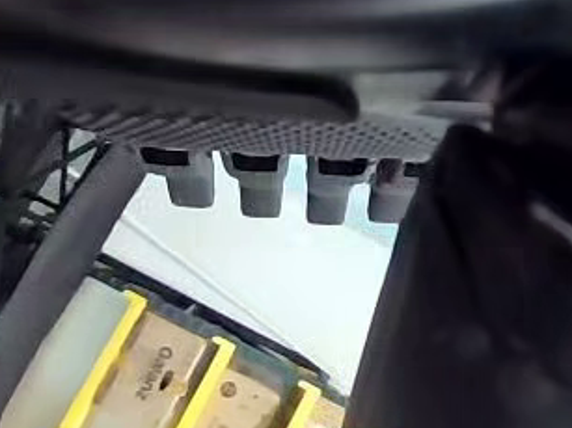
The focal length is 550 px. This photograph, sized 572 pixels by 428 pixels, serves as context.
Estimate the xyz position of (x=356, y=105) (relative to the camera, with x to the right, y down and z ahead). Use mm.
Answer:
(8, -12, 62)

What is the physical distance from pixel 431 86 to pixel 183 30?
0.082 feet

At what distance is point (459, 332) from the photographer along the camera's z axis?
0.055 meters

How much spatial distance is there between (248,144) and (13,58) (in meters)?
0.042

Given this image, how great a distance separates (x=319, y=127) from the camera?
0.255 feet

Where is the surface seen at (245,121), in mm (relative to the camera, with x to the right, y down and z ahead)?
(-5, -12, 75)

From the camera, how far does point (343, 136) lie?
8.3 centimetres

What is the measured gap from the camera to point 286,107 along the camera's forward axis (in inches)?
2.46

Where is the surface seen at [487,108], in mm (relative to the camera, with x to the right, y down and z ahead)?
(21, -11, 59)

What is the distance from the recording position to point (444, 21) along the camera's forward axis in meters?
0.050

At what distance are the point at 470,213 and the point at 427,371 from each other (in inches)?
0.68

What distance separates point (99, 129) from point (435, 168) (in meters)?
0.053

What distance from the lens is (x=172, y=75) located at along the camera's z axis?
0.191 ft

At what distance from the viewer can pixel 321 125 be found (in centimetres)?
7.8

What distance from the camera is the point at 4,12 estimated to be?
0.177 feet

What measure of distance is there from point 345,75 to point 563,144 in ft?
0.072

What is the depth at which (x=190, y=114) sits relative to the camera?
0.070 metres
